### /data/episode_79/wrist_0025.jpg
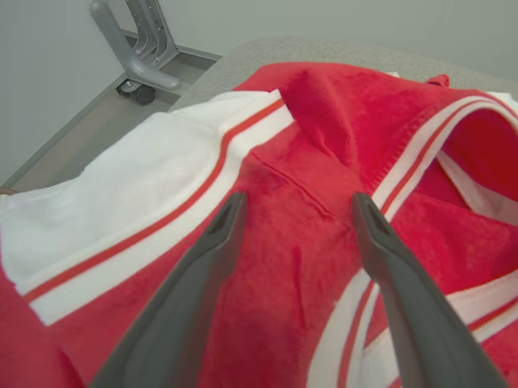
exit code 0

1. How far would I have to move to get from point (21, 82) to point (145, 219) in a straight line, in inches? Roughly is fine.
24 inches or so.
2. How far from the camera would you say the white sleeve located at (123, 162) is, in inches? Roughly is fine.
Its depth is about 5 inches.
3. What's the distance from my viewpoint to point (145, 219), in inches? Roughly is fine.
Depth: 4 inches.
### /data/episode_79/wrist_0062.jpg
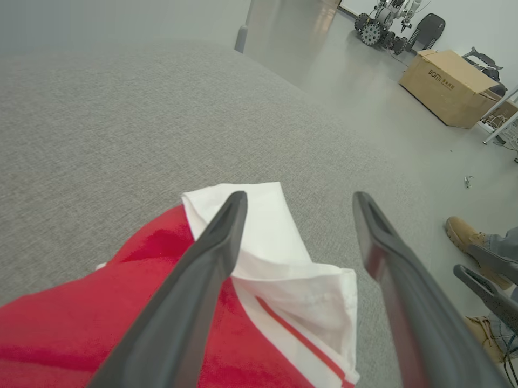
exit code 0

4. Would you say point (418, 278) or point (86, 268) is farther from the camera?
Point (86, 268) is more distant.
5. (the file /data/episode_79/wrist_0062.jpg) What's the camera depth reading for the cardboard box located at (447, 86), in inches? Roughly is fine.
About 69 inches from the camera.
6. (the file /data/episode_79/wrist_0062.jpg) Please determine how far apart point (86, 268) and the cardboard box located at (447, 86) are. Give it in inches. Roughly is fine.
~92 inches
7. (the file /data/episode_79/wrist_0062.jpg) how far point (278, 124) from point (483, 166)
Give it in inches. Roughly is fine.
75 inches
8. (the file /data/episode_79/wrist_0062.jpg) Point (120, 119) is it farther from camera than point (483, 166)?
No
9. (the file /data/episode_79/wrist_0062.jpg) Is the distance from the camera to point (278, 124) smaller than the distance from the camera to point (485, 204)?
Yes
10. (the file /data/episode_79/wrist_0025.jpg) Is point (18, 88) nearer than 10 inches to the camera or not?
No
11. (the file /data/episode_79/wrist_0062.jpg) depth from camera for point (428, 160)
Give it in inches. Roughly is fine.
It's 54 inches away.
